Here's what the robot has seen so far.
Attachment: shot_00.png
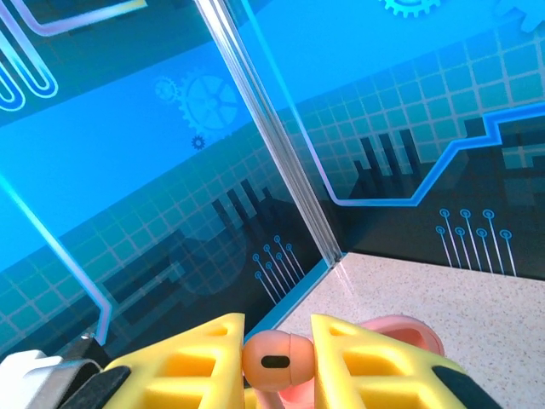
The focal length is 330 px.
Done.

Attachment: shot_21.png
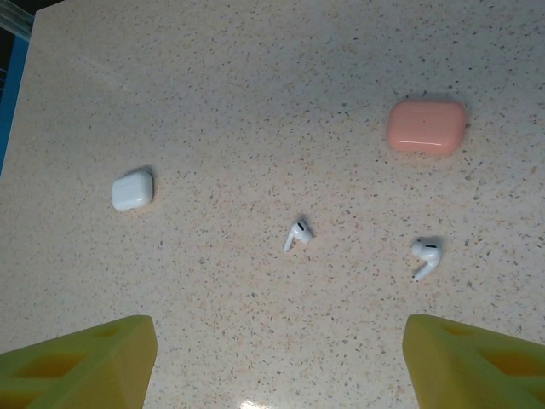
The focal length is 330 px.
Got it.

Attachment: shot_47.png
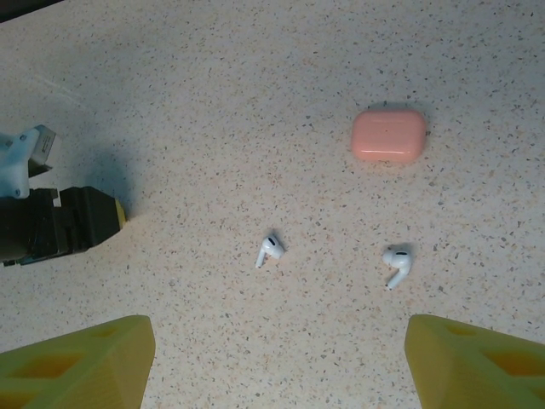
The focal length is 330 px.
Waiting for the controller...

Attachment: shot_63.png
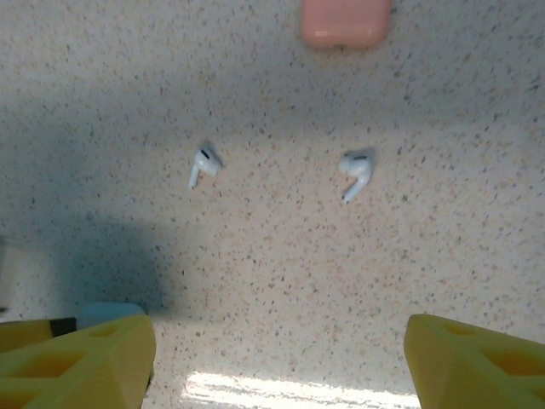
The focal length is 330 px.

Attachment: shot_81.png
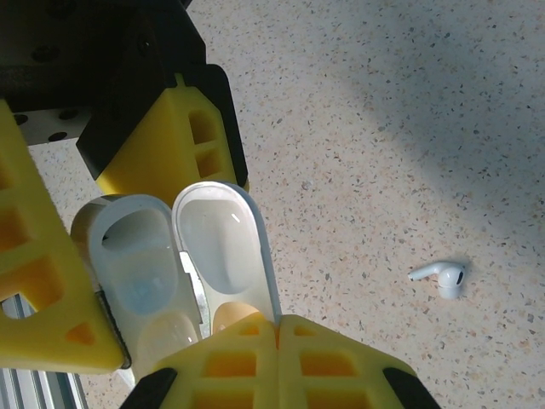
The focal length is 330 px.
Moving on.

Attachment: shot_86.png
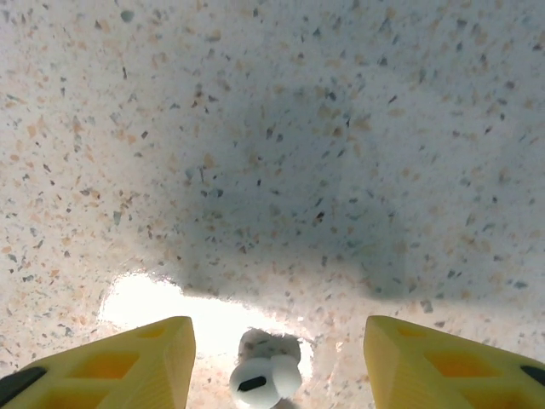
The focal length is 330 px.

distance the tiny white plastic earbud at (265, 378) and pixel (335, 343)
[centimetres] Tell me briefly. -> approx 2.5 cm
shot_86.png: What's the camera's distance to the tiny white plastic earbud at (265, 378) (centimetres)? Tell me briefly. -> Roughly 10.2 cm from the viewpoint.
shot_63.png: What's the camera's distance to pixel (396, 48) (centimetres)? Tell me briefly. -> Close to 22.5 cm.
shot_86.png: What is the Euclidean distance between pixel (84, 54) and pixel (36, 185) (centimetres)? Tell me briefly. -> Looks like 4.3 cm.
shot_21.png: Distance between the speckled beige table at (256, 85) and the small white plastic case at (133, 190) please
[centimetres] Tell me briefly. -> Somewhere around 19.1 cm.
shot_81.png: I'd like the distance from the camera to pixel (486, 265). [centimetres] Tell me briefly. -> 20.9 cm or so.
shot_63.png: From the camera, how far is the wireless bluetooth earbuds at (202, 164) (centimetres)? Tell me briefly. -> I'd estimate 24.5 cm.
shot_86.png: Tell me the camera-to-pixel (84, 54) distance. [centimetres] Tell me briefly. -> Around 9.3 cm.
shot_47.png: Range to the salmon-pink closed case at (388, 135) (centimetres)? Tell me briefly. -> Roughly 27.4 cm.
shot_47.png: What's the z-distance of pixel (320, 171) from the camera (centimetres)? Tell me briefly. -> That's 31.2 cm.
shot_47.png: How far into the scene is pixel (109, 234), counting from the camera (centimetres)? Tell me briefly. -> Looks like 33.5 cm.
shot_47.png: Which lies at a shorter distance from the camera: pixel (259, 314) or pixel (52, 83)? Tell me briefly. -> Pixel (259, 314) is closer.
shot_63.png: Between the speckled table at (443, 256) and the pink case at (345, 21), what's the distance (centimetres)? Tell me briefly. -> Just about 16.4 cm.
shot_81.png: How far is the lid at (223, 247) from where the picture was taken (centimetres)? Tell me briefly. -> 8.2 cm, roughly.
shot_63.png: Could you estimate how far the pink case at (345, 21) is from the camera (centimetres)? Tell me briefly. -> Around 21.4 cm.
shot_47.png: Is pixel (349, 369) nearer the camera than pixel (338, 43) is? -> Yes
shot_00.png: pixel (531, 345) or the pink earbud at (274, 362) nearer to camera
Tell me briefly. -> It's the pink earbud at (274, 362).
